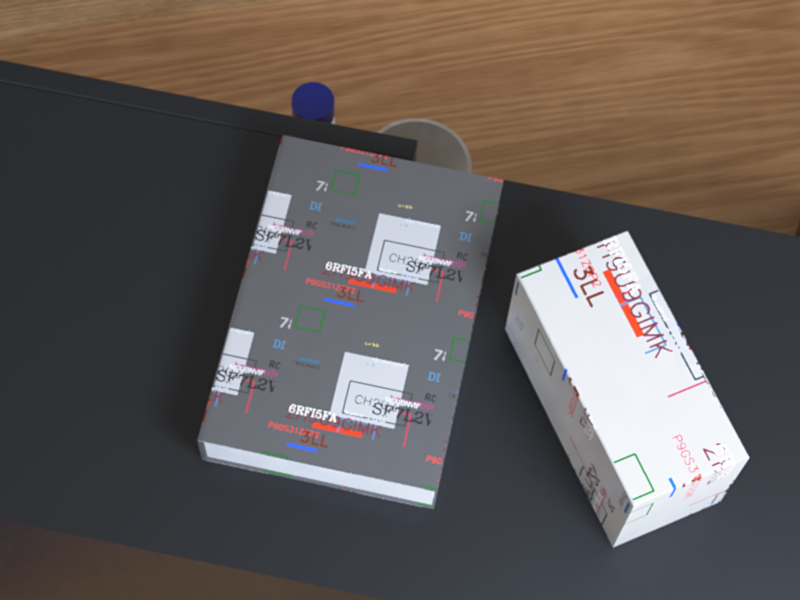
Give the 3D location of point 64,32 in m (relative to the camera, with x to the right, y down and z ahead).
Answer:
(-0.289, -0.230, 1.489)

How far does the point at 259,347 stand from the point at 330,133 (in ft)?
0.50

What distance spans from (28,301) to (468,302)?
241 millimetres

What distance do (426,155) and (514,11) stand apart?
7.54 inches

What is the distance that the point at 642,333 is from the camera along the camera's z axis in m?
0.86

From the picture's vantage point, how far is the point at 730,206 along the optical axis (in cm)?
143.7

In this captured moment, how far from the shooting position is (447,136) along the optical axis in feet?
4.48

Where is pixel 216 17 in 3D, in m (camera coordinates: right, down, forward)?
(-0.159, -0.245, 1.499)

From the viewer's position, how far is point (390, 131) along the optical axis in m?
1.36

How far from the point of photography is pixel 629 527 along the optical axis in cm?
86.8

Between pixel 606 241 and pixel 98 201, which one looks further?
pixel 98 201

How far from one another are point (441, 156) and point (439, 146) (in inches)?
0.44

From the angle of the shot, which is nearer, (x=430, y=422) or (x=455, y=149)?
(x=430, y=422)

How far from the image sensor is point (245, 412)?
0.89m

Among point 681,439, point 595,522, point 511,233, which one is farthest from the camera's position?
point 511,233

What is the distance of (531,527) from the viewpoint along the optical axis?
90.0 centimetres

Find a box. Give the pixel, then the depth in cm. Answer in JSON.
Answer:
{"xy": [622, 388], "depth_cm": 85.2}

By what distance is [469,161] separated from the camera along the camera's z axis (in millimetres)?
1350
